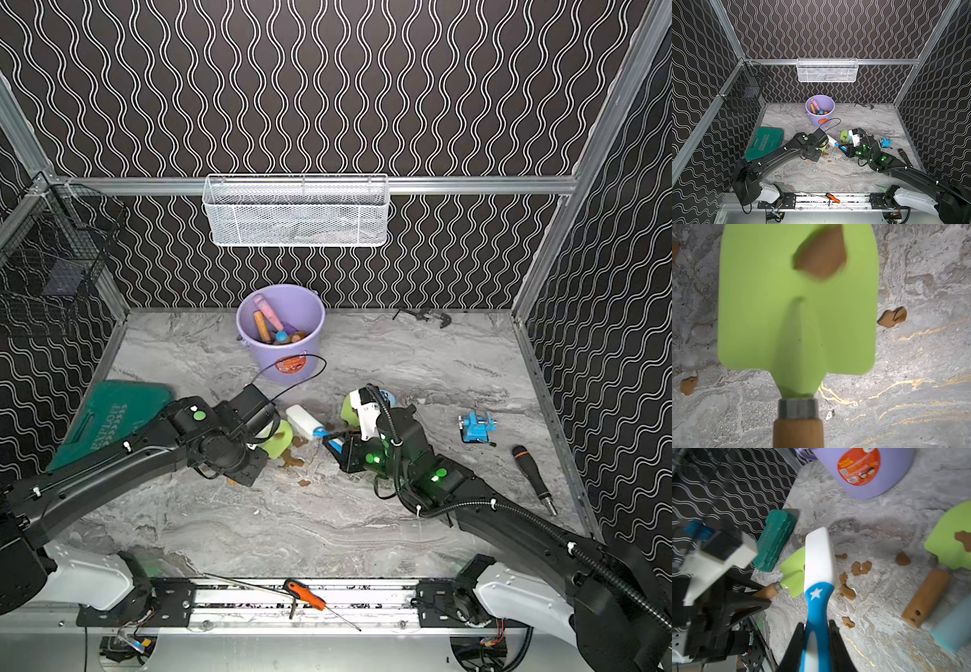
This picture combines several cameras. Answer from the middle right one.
What would you say the width of the soil @ x=821, y=253 is? -> About 24 millimeters.
camera to the soil @ x=821, y=253 distance pls -> About 91 millimeters.
